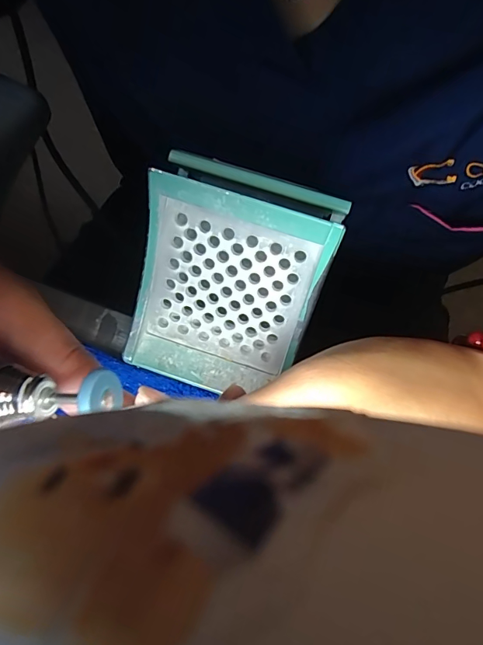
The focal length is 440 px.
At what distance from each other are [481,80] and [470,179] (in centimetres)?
6.1

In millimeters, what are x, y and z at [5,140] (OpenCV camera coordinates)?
(-153, -118, 283)

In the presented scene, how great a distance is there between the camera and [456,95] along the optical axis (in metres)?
0.205

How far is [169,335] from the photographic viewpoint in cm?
20.4

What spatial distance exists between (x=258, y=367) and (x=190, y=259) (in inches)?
2.30

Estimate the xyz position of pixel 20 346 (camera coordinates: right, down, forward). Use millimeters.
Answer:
(-67, 7, 132)

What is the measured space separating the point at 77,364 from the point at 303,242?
0.307 ft

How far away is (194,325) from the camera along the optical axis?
0.653 ft

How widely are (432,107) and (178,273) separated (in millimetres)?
148

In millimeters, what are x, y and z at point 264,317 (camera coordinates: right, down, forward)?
(10, -2, 190)

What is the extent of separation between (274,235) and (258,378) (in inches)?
2.60

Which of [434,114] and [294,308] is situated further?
[434,114]

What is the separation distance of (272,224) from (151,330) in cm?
8.0

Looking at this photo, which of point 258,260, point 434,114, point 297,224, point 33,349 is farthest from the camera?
point 434,114

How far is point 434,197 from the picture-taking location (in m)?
0.264

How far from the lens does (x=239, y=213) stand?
0.162 m

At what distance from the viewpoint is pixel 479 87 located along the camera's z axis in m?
0.200

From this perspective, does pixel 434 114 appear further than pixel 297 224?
Yes

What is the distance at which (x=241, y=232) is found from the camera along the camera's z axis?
0.174 m

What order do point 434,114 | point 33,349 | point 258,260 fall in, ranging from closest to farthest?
1. point 33,349
2. point 258,260
3. point 434,114

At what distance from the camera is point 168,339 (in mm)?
205

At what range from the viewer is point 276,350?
0.640 feet

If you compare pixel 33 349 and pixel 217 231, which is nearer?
pixel 33 349
